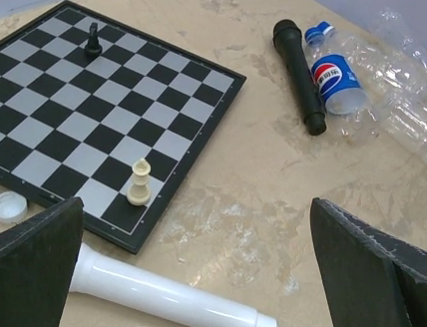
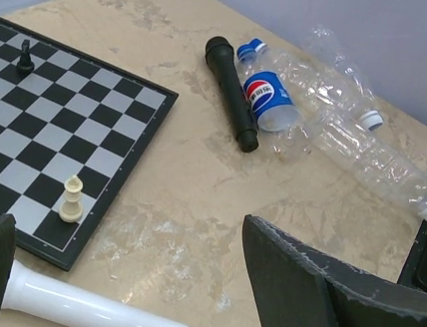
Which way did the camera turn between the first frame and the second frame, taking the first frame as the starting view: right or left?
right
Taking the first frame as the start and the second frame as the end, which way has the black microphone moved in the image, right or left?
left
